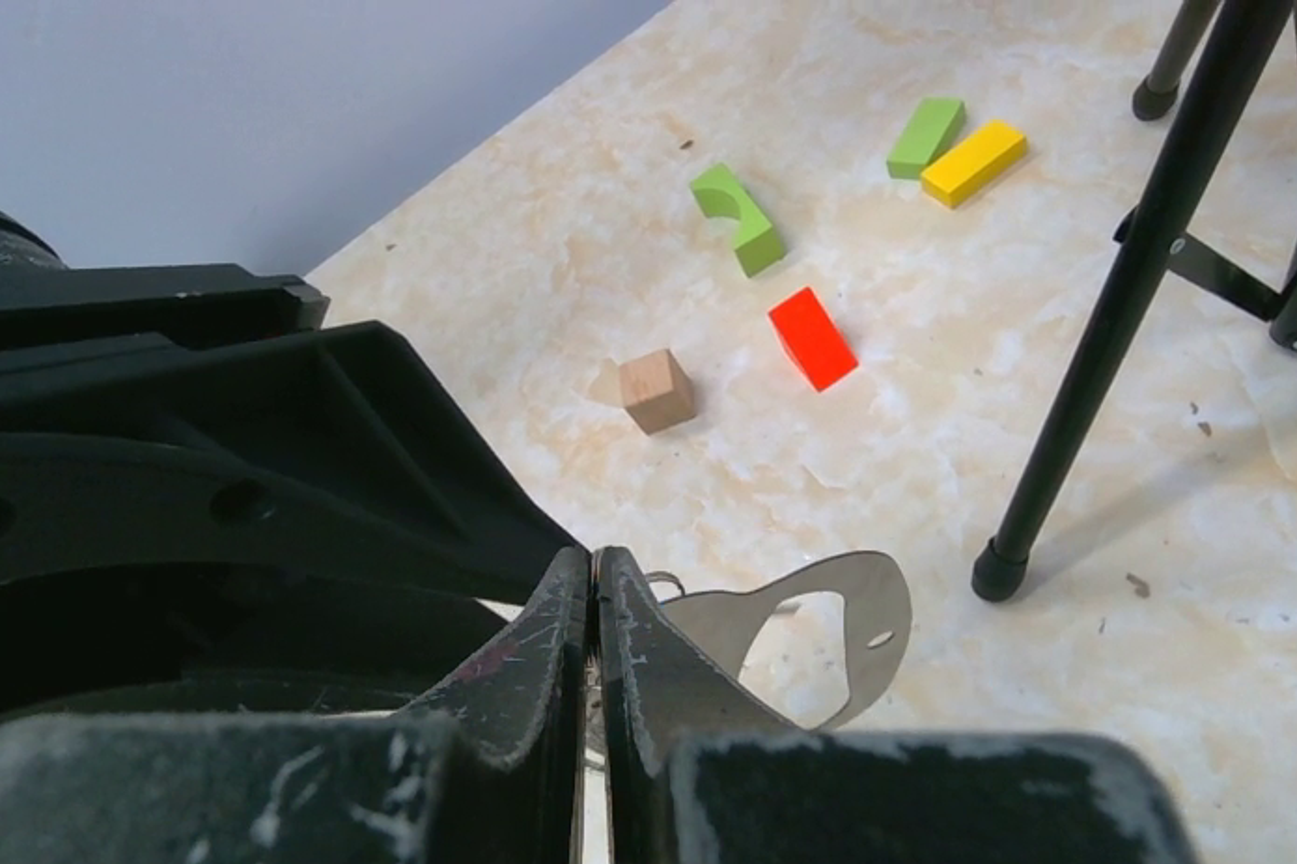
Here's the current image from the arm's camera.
Question: is the wooden cube near (655, 383) thinner than 20 millimetres across
True or false?
Answer: false

Question: How far does the camera sit from the red block near (808, 334)?
Answer: 411 millimetres

Question: How far is the yellow block near (990, 150) from me, looking through this camera?
Answer: 427 millimetres

